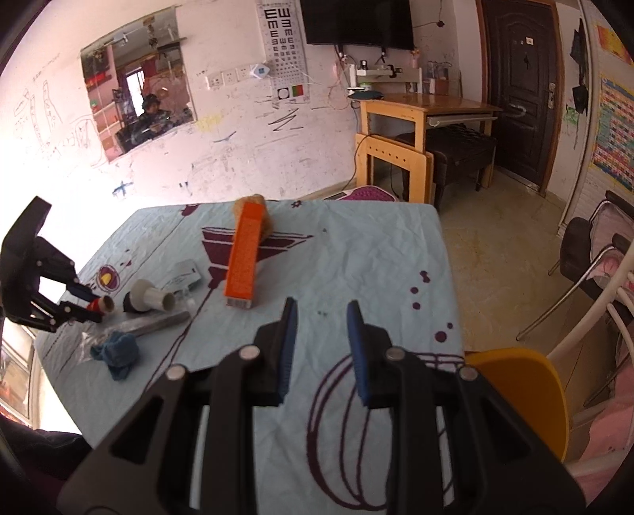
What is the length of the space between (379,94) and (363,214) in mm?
1319

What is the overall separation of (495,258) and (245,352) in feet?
4.92

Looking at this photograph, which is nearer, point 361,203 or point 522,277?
point 361,203

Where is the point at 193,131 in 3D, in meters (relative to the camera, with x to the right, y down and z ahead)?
(-0.716, -0.665, 1.113)

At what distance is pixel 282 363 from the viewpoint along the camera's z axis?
0.262 feet

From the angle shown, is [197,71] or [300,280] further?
[197,71]

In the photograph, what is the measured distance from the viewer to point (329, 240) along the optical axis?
267mm

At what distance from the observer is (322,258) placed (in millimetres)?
248

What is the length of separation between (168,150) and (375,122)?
1.40 meters

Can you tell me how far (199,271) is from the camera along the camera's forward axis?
0.833 feet

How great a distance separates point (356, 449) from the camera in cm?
11.2

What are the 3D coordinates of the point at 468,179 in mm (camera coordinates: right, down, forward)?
(1347, -651, 1884)

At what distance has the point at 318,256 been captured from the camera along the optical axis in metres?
0.25

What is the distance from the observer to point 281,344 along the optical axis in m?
0.09

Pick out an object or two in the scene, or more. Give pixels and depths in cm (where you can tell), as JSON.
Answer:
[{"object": "spool", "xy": [103, 304]}, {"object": "wooden desk", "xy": [419, 111], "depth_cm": 107.1}, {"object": "yellow chair", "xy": [515, 388]}, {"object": "dark door", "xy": [519, 87]}]

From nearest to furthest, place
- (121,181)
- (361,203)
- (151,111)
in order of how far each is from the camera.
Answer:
(361,203)
(151,111)
(121,181)

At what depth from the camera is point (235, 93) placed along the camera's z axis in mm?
1111

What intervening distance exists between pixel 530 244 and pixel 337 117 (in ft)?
5.19
